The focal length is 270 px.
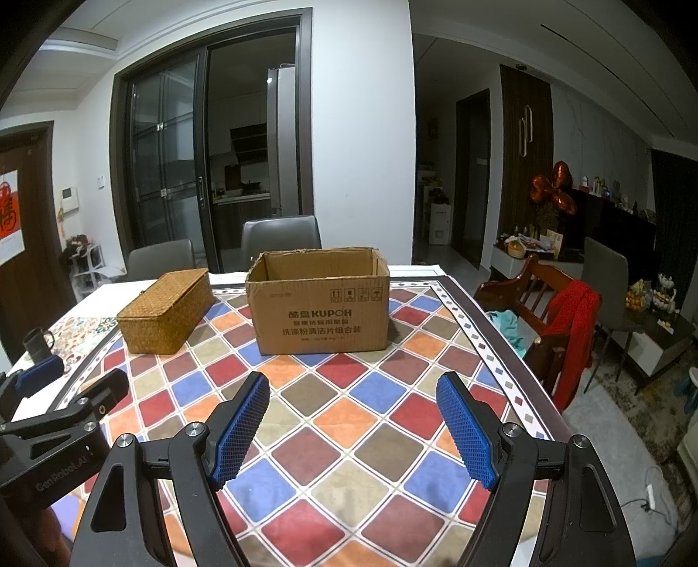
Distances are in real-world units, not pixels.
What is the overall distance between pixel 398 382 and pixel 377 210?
1.295 metres

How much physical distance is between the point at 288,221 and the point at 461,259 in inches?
100.58

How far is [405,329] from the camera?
54.6 centimetres

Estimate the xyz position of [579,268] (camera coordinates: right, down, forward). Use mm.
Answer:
(2386, -331, 2081)

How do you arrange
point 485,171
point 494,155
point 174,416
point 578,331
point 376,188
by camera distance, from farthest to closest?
point 485,171, point 494,155, point 376,188, point 578,331, point 174,416

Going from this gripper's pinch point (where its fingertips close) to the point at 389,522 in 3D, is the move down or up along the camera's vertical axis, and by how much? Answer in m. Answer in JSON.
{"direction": "down", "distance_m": 0.200}

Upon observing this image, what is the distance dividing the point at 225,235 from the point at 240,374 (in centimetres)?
359.6

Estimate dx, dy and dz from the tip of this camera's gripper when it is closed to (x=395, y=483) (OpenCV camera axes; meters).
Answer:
(0.048, 0.177, 0.128)

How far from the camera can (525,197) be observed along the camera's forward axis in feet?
6.995

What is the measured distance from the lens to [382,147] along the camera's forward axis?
135.2 cm

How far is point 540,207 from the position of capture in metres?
2.128

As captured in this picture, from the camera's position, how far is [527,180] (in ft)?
6.716

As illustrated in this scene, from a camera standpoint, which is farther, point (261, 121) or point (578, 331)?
point (261, 121)

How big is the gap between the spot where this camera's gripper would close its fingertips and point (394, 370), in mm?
327

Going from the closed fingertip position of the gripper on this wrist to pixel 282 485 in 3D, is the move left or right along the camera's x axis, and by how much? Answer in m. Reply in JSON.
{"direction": "left", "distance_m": 0.084}

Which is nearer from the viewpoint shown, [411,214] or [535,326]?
[535,326]

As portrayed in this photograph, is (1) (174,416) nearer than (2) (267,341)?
Yes

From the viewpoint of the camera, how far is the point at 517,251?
6.650 ft

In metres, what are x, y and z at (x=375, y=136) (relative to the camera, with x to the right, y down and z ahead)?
(0.125, -0.926, 1.316)

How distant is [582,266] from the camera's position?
2.070 meters

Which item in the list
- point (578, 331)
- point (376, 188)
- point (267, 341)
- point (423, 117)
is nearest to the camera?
point (267, 341)

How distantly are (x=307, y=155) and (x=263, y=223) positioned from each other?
0.503 meters

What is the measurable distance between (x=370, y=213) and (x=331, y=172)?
333 millimetres

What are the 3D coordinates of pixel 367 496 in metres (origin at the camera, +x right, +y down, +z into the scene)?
(0.016, 0.221, 0.243)

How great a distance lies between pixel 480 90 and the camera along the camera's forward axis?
6.710 feet

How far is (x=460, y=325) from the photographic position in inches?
21.73

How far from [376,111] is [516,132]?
162.0 centimetres
